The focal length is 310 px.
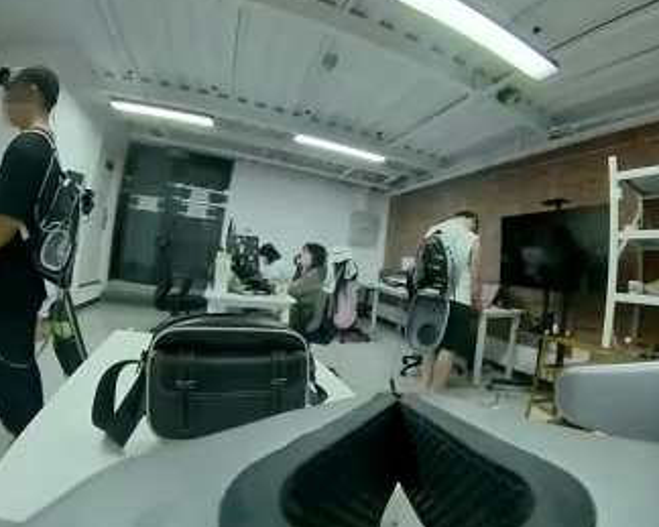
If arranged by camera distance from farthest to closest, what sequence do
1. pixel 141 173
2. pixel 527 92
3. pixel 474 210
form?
pixel 141 173 > pixel 474 210 > pixel 527 92

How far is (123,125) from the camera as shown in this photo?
4.040m

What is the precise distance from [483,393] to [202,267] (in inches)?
159.87

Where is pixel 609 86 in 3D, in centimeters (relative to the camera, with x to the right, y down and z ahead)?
(232.3, -153.3, 171.3)

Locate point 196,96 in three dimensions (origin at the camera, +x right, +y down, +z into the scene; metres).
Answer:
(-1.650, -1.944, 3.359)

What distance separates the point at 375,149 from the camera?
4.066 m

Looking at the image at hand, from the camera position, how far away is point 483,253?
343.0 centimetres

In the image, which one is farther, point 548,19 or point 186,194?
point 186,194

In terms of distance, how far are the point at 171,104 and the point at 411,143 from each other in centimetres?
313.1

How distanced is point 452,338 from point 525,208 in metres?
1.844

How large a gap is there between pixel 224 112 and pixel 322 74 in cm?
141.0

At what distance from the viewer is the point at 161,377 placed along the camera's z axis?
39.9 centimetres

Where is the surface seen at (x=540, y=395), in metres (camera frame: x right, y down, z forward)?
(1.723, 1.161, 2.114)

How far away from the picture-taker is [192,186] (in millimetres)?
4539

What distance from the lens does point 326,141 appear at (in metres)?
3.661

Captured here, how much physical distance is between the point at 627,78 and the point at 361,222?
13.866 ft

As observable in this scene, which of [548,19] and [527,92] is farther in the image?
[527,92]

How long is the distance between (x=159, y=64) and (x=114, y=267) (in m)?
3.037

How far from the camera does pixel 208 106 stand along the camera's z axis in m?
3.419

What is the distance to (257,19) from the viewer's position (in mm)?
2055

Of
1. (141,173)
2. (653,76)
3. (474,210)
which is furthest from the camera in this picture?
(141,173)

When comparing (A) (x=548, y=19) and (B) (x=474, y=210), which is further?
(B) (x=474, y=210)

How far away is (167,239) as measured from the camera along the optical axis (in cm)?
329.3
